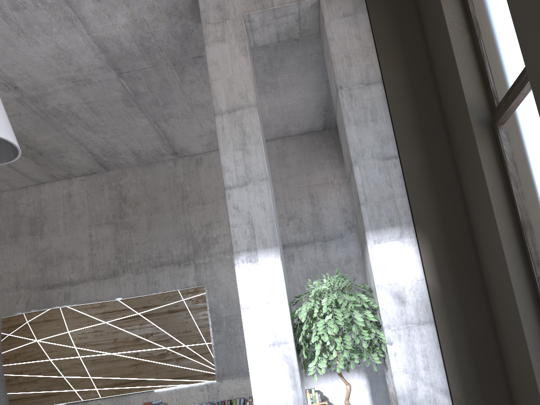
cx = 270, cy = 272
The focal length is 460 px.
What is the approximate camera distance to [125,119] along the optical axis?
6565 millimetres

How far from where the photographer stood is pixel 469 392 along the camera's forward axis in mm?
3605

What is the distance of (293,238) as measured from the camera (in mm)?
7482

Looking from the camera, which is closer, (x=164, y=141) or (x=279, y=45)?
(x=279, y=45)

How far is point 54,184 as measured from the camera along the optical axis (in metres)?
8.13

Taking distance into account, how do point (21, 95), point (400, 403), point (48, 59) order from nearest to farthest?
point (400, 403), point (48, 59), point (21, 95)

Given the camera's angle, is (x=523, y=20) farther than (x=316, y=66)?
No

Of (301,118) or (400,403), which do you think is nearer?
(400,403)

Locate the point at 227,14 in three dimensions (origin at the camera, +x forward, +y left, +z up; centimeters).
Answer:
(443, 41, 247)

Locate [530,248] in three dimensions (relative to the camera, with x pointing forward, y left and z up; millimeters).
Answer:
(3188, -1798, 162)

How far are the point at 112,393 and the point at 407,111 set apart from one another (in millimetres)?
5948

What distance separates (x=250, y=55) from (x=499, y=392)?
3.82 m

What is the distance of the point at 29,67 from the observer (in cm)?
523

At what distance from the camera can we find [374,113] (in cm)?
409

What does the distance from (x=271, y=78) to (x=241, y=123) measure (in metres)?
2.26

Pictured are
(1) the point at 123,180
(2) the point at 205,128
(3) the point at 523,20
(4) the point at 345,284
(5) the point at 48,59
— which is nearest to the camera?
(3) the point at 523,20

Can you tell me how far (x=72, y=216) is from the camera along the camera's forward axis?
798 cm

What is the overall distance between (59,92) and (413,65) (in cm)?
423

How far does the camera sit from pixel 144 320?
24.6ft

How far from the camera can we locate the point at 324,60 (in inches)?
233

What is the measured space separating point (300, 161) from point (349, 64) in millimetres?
3505

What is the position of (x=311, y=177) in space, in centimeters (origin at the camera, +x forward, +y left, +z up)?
(762, -68, 156)

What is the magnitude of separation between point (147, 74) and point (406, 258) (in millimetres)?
3944
